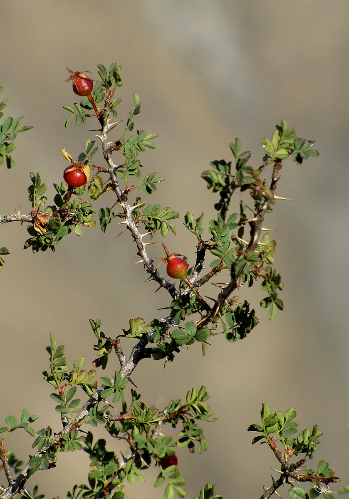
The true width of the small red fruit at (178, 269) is 1.0 centimetres.
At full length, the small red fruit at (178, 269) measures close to 3.4 centimetres.
